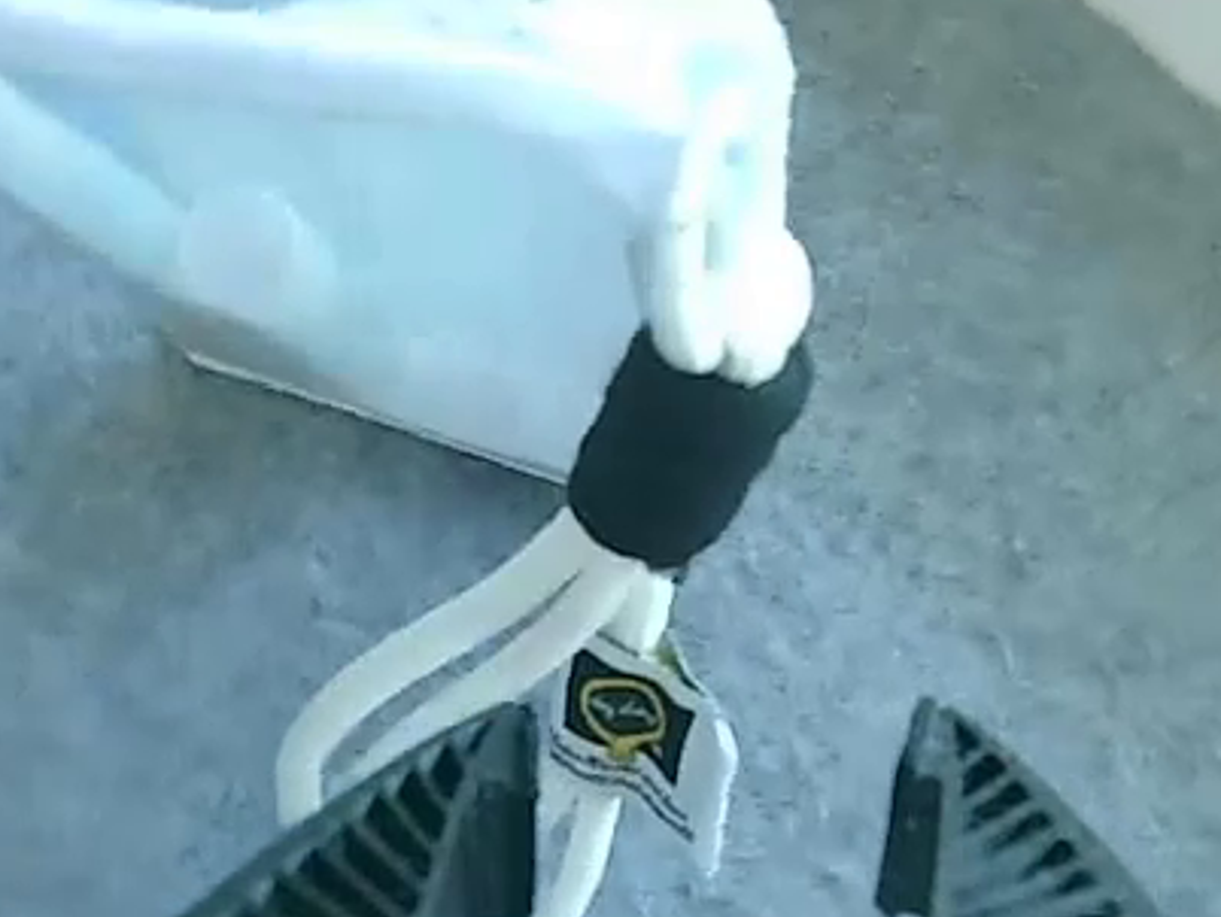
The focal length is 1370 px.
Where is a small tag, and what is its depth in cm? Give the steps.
Location: (636, 727)
Edges: (568, 669), (730, 788)
Span in the image = sqrt((730 - 568)^2 + (788 - 669)^2) = 201 px
True span: about 2.5 cm
Distance from the camera = focal length * true span / span in the image = 1370 * 2.5 / 201 = 17.0 cm
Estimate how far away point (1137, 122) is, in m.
0.452
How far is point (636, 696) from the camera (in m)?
0.167
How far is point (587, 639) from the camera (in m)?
0.161
